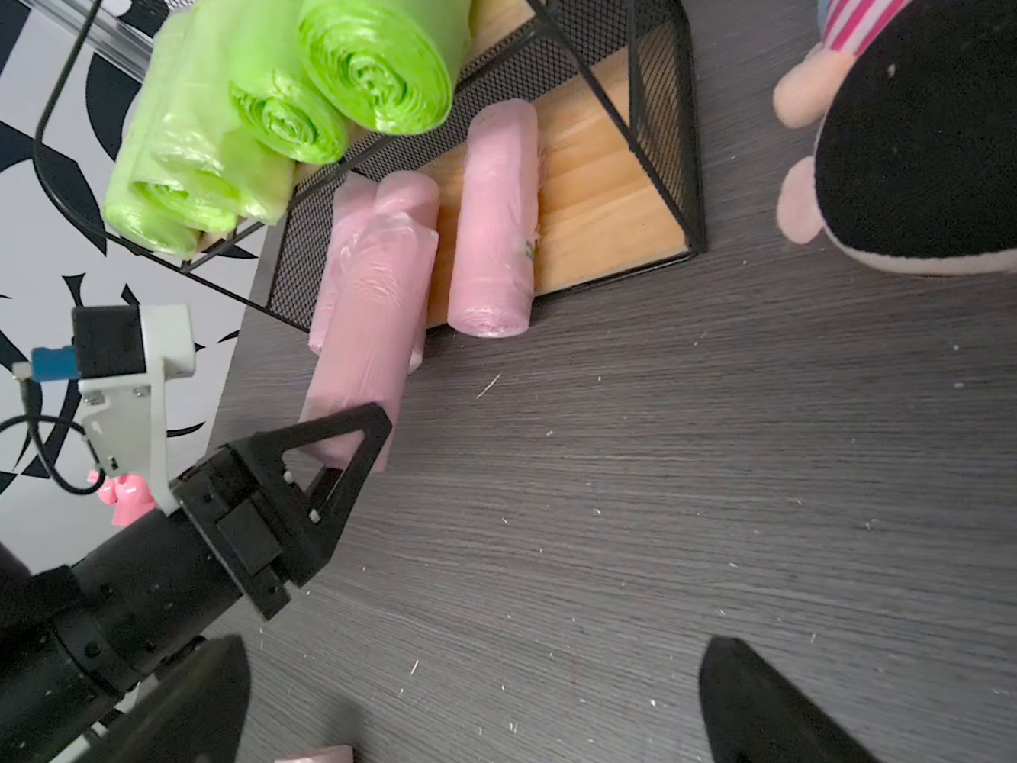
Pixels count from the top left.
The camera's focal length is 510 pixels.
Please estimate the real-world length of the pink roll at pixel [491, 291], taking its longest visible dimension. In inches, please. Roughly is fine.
About 6 inches.
